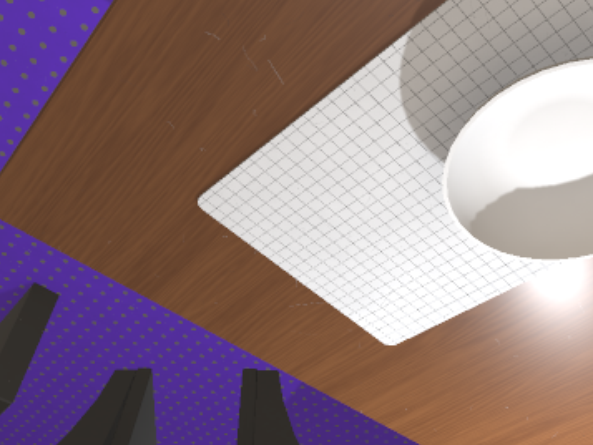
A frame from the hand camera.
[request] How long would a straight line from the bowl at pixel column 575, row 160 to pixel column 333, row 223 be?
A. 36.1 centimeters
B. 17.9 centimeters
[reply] B
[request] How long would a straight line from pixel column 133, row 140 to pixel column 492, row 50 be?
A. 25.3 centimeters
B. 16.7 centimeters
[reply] A
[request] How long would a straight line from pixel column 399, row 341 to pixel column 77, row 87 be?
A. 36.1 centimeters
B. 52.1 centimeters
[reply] A
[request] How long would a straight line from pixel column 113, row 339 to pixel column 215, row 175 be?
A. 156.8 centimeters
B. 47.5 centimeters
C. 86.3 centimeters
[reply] A
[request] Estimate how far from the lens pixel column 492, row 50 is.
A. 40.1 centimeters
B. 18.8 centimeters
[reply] A
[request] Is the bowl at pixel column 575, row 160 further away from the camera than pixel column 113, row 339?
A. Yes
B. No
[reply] B
